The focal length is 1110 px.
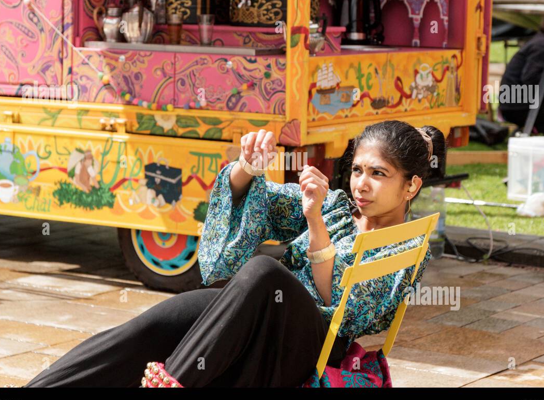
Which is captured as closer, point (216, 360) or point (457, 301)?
point (216, 360)

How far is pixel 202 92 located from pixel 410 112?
4.54ft

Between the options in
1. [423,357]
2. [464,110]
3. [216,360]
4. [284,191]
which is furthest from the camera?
[464,110]

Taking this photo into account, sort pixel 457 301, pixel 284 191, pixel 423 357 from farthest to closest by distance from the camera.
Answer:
1. pixel 457 301
2. pixel 423 357
3. pixel 284 191

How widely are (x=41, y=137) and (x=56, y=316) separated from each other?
1.19 meters

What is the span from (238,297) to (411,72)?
3.74m

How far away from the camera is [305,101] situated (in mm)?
5369

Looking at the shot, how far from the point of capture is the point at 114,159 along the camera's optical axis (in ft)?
19.0

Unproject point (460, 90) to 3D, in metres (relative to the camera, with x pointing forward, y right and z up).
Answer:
(6.86, 1.17, 0.68)

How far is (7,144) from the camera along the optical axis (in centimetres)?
610

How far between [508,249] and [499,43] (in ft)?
42.1

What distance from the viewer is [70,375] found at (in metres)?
2.94

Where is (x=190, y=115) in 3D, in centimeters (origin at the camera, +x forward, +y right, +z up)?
(561, -41, 43)

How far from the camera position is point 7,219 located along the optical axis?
7702 millimetres

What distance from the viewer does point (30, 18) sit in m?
6.02

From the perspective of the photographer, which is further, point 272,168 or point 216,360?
point 272,168

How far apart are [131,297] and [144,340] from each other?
8.96ft

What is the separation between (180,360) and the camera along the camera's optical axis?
286 cm

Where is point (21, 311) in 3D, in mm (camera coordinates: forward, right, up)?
(5320, -1197, -533)

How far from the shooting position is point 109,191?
19.1ft

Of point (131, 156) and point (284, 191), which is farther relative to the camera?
point (131, 156)
